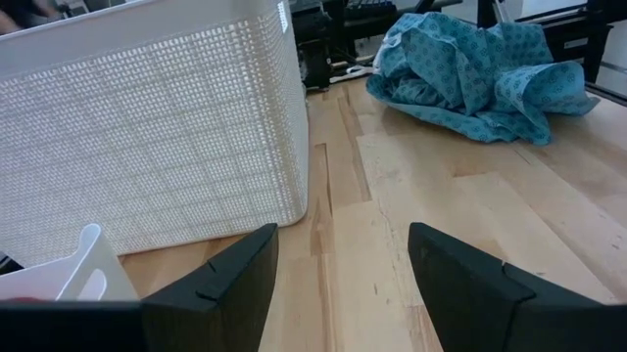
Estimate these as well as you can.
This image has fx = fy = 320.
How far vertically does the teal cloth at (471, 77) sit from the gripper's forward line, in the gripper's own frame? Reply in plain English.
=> Nudge it 4.1 cm up.
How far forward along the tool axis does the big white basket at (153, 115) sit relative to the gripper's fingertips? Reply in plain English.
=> It's 15.2 cm.
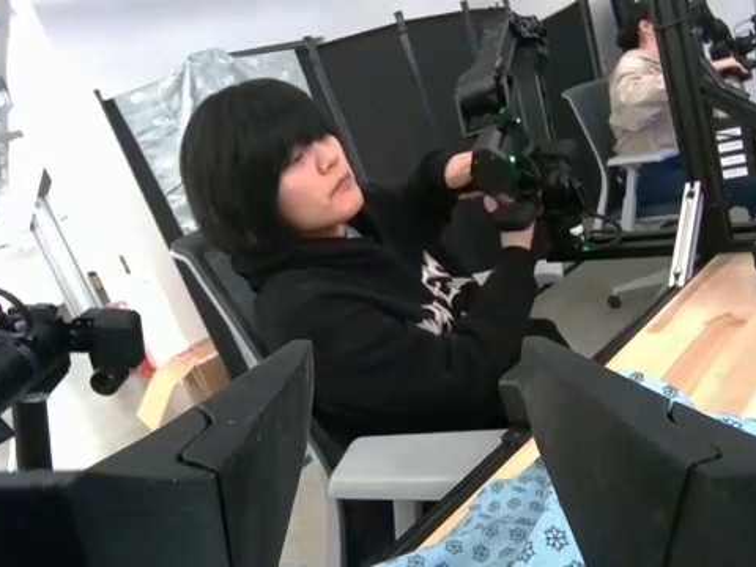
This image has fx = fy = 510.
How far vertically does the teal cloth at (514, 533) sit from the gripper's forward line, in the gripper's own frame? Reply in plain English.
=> Nudge it 22.7 cm down.
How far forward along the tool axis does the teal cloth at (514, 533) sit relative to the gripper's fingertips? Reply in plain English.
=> It's 17.0 cm.
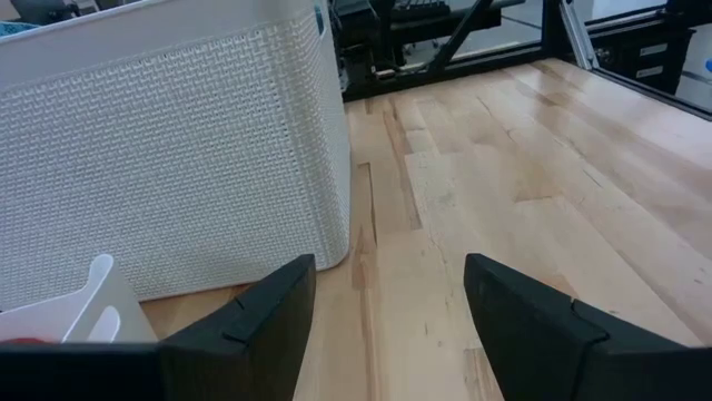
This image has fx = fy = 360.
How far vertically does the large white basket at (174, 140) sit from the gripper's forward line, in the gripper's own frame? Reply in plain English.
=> Nudge it 1.1 cm up.
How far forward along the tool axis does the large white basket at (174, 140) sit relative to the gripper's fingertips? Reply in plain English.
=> It's 15.3 cm.
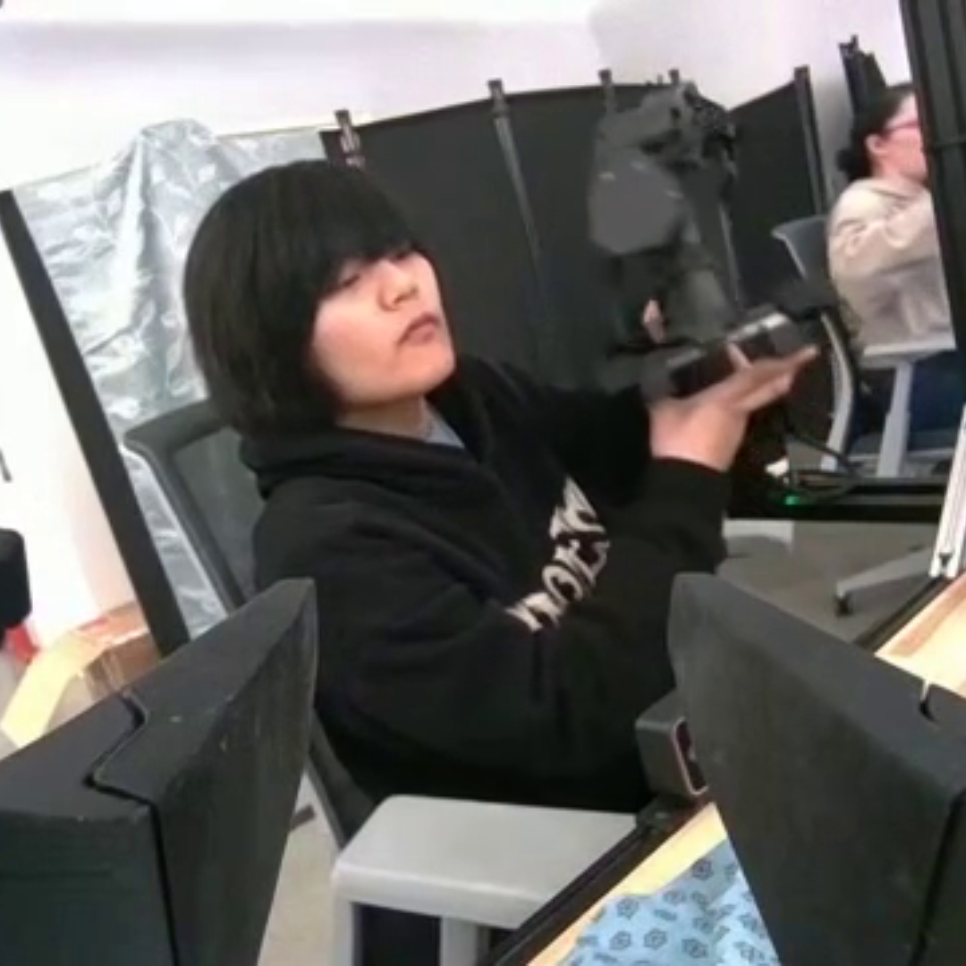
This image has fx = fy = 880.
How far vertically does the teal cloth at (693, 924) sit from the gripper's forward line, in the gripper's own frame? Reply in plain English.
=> Nudge it 25.4 cm down.
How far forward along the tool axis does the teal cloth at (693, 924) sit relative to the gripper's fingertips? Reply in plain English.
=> It's 18.7 cm.
